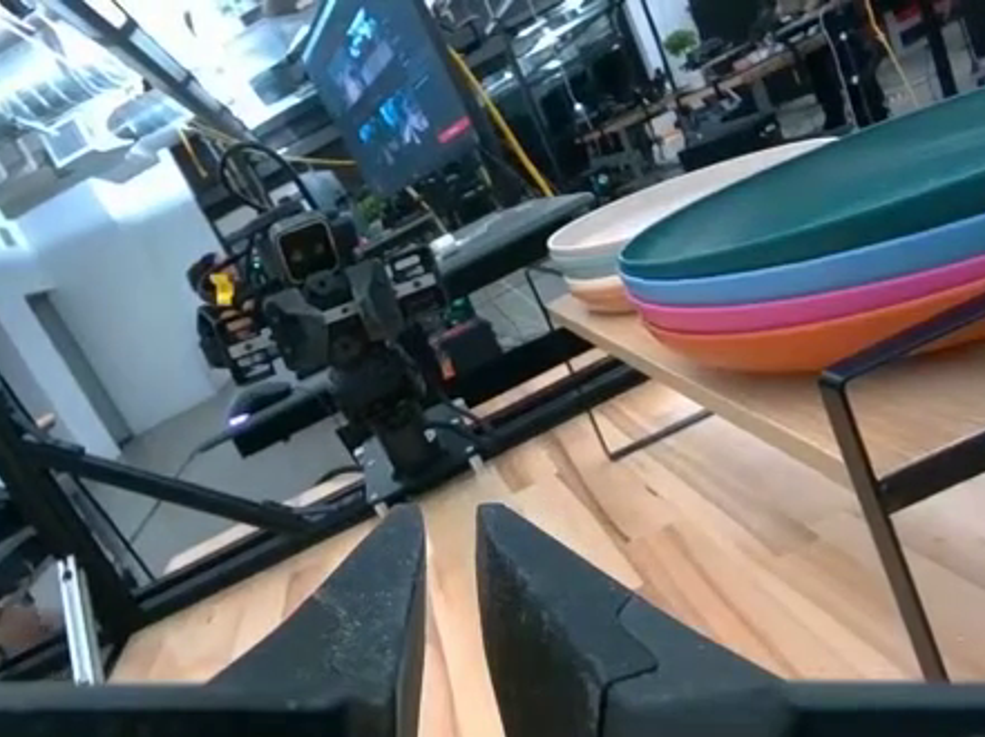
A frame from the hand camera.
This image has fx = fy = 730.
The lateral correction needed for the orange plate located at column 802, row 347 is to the right.
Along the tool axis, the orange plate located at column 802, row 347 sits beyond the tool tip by 0.14 meters.
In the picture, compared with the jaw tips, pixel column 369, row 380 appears higher.
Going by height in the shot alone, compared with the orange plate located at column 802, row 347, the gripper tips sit lower.
